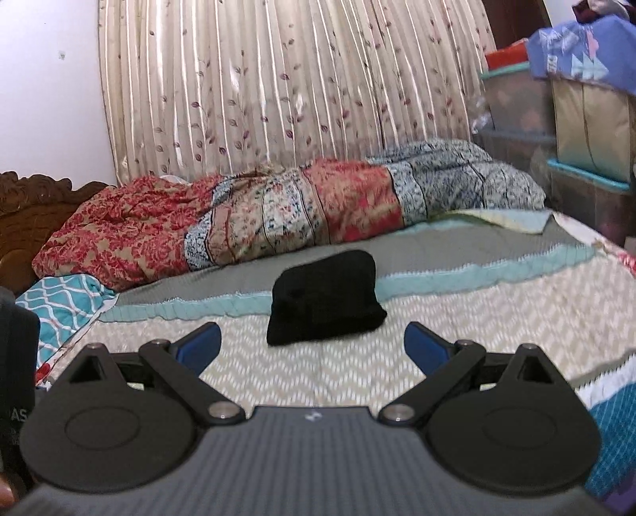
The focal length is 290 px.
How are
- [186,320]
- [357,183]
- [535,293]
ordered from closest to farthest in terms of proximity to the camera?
[535,293]
[186,320]
[357,183]

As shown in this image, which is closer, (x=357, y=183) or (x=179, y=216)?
(x=357, y=183)

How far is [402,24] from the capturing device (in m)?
1.082

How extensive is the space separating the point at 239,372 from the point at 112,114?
1625 millimetres

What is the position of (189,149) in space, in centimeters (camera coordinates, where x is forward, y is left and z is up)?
(137.9, 62.7, 55.0)

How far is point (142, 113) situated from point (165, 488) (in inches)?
68.24

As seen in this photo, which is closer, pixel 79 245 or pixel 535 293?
pixel 535 293

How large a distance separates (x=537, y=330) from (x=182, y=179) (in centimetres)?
157.6

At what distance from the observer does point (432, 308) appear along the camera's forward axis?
472mm

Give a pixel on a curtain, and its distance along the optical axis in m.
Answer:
(278, 87), 1.250 m

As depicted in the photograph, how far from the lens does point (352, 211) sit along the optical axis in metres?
0.804

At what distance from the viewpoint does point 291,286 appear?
53.0cm

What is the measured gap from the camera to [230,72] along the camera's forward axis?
3.999ft

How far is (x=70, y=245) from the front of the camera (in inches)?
33.39

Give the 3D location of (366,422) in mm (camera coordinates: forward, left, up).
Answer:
(53, -11, -34)

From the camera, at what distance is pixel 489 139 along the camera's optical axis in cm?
113.5

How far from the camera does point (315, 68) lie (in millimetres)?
1217

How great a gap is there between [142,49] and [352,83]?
1.168 m
